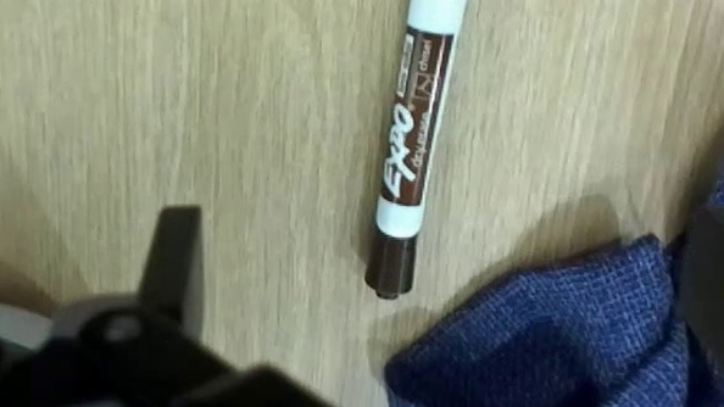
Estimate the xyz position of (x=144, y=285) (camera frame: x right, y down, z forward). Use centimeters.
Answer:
(-3.2, 1.2, 12.8)

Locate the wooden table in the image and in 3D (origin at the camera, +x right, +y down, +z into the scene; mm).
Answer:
[35, 1], at (-109, -67, 286)

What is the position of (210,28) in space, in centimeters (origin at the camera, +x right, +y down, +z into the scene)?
(-5.2, -5.9, 29.7)

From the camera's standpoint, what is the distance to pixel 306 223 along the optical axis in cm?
33.4

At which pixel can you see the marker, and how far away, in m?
(417, 122), 0.303 m

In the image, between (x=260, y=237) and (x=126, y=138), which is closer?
(x=126, y=138)

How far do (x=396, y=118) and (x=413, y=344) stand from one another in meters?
0.102

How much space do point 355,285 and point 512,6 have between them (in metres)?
0.120

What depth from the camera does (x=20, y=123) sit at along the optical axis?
0.998ft

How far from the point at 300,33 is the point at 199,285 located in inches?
6.88

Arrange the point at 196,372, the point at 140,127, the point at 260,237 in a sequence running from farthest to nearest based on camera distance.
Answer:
the point at 260,237, the point at 140,127, the point at 196,372

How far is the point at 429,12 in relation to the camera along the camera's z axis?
289 millimetres

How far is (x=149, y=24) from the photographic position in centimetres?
29.4

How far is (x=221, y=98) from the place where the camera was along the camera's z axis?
30.9cm

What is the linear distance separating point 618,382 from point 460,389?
60mm

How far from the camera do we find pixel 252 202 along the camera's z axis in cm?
32.8

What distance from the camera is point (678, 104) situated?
1.093 feet

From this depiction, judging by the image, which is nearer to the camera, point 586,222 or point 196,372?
point 196,372

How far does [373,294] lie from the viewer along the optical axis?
352 millimetres
